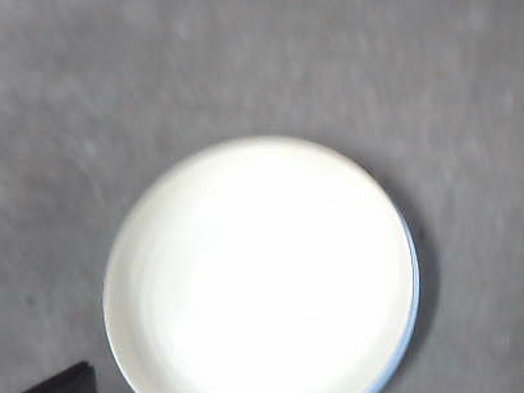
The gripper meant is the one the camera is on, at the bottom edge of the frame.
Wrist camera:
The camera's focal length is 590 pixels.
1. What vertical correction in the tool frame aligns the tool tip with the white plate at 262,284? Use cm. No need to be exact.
10 centimetres down.
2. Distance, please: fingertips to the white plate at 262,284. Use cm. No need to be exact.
28 centimetres.
